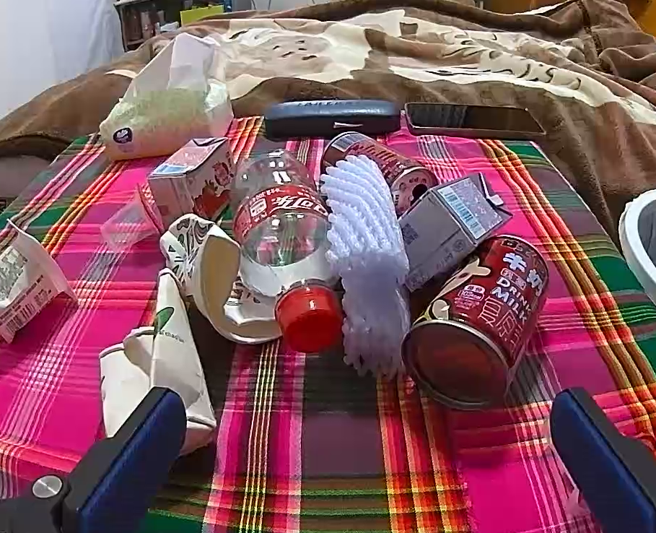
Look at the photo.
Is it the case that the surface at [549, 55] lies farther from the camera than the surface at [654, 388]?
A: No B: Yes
B

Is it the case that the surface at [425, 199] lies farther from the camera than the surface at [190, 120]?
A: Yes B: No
B

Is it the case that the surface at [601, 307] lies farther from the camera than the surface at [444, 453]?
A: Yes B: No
A

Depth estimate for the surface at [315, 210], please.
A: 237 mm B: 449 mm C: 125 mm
A

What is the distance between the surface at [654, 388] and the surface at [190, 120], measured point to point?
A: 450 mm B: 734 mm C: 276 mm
A

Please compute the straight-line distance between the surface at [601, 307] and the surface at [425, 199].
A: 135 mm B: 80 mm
A

